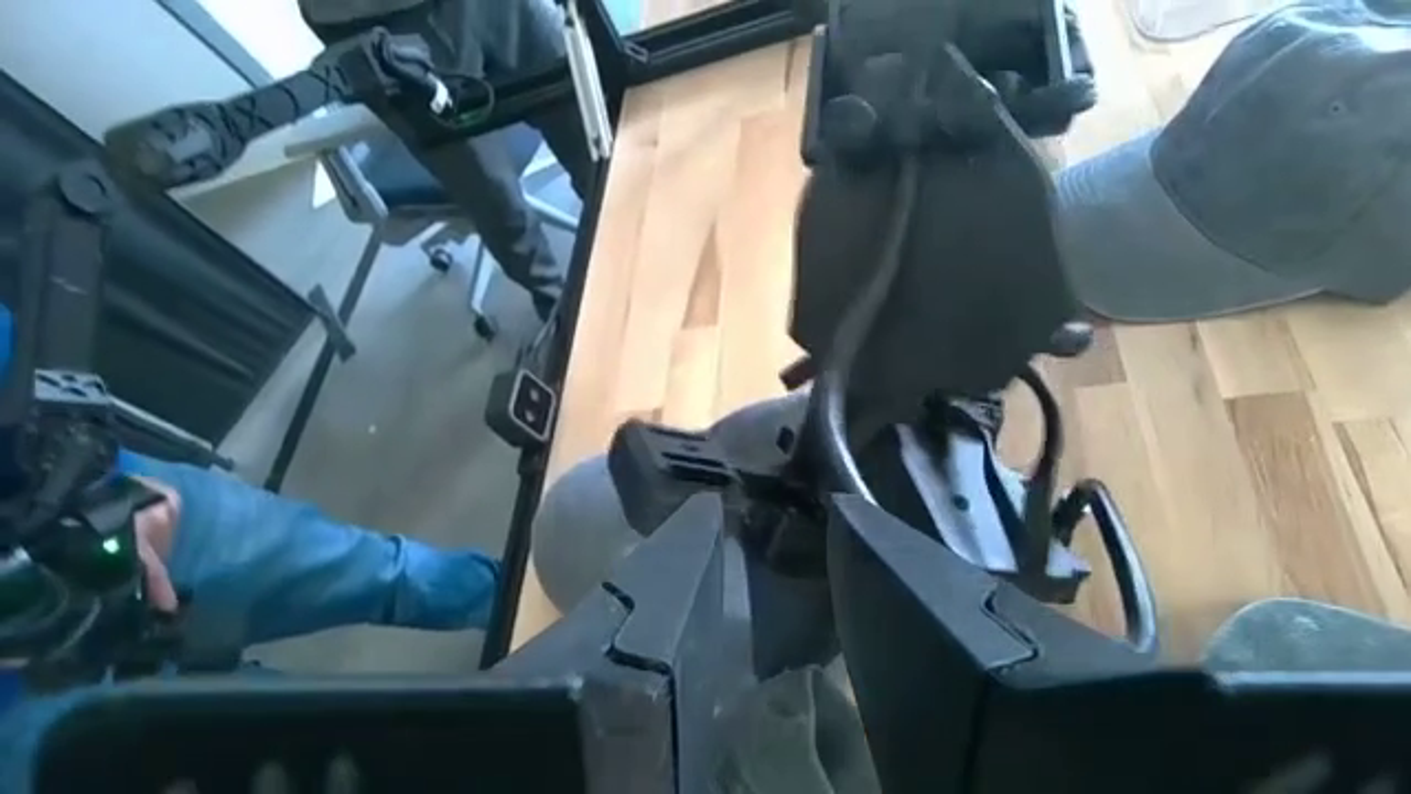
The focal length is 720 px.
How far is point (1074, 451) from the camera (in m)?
0.41
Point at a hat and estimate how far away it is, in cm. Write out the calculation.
Location: (1237, 212)
Endpoints: (1227, 49), (1251, 308)
Span in pixels = sqrt((1251 - 1227)^2 + (308 - 49)^2) = 260 px
True span ≈ 15.3 cm
Depth = focal length * true span / span in pixels = 720 * 15.3 / 260 = 42.4 cm
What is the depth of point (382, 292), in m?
2.31
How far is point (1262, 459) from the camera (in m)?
0.38
